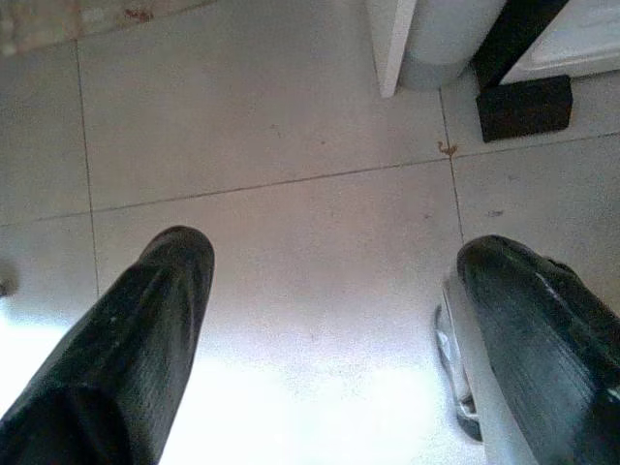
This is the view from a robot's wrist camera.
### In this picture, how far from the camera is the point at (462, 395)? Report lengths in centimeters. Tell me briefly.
The camera is separated from the point at (462, 395) by 56.7 cm.

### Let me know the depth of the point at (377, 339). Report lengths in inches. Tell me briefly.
In camera coordinates, the point at (377, 339) has a depth of 23.5 in.

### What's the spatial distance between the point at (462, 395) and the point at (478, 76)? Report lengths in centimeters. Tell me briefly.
Straight-line distance, the point at (462, 395) to the point at (478, 76): 46.5 cm.

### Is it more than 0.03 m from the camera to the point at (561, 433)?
Yes

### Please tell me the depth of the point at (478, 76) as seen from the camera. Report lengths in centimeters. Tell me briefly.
The depth of the point at (478, 76) is 57.9 cm.

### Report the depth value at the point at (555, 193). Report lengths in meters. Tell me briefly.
The point at (555, 193) appears at a camera distance of 0.583 m.

